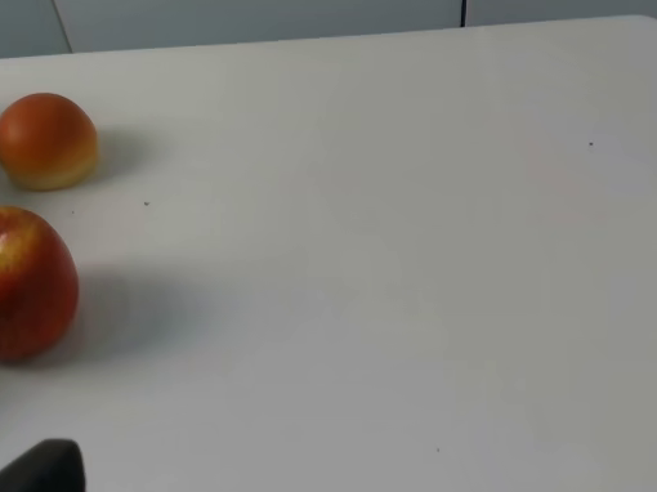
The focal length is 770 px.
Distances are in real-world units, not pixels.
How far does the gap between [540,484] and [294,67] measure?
0.393 m

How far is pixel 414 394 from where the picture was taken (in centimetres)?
42.5

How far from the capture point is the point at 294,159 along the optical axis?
1.854 ft

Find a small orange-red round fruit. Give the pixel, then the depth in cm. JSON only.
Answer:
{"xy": [45, 141], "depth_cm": 53.5}

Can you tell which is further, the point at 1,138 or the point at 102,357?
the point at 1,138

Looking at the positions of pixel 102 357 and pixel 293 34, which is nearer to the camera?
pixel 102 357

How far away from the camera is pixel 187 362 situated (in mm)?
450

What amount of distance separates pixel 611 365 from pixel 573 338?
2.5cm

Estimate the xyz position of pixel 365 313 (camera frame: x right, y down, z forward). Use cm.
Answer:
(2.2, 4.1, 46.5)

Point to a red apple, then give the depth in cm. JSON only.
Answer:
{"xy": [7, 282], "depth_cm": 41.3}

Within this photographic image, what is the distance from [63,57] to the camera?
2.200 feet

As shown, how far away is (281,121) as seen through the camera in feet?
1.951

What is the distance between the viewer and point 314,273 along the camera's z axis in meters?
0.490

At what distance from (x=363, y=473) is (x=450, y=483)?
0.144ft

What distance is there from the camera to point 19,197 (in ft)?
1.817

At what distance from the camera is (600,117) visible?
57.5 cm

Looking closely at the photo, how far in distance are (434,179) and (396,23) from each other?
0.935ft

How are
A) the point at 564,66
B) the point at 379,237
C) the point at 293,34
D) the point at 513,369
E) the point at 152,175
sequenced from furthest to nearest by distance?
the point at 293,34, the point at 564,66, the point at 152,175, the point at 379,237, the point at 513,369

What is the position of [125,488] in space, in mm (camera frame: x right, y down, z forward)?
(-103, 123, 399)
